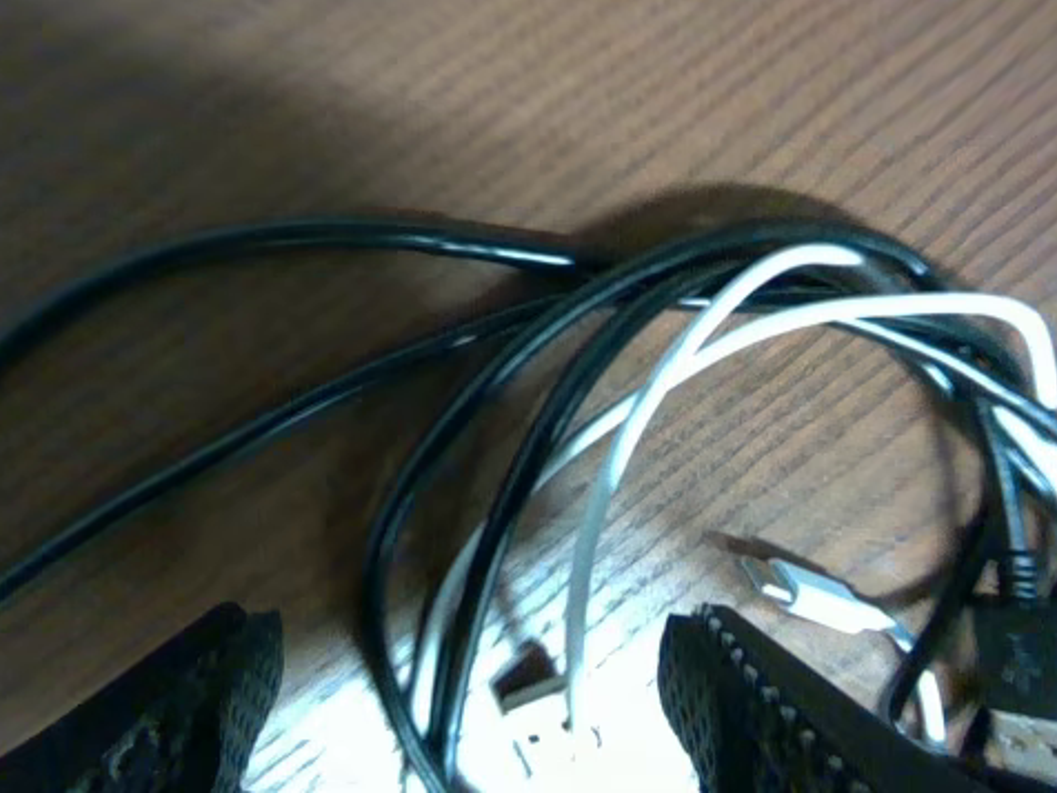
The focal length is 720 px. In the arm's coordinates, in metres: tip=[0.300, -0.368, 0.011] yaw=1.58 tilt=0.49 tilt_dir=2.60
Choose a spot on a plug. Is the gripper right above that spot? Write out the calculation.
Plug: at (1024, 658)
Going straight down, the gripper lands at: (438, 608)
Offset right in the picture ≈ 0.105 m
Offset up in the picture ≈ -0.014 m
Picture right, in the arm's axes = (cos(yaw), sin(yaw)) = (cos(1.58), sin(1.58)) = (-0.009, 1.000)
Picture up, in the arm's axes = (-sin(yaw), cos(yaw)) = (-1.000, -0.009)
Move = offset right · picture right + offset up · picture up = 0.105 · (-0.009, 1.000) + (-0.014) · (-1.000, -0.009) = (0.013, 0.105) m
Goal = tip + move = (0.300, -0.368) + (0.013, 0.105) = (0.313, -0.263) m
Distance to move = √(0.013² + 0.105²) = 0.106 m
Lined up (within 0.02 m)? 0.106 ≥ 0.02, so no
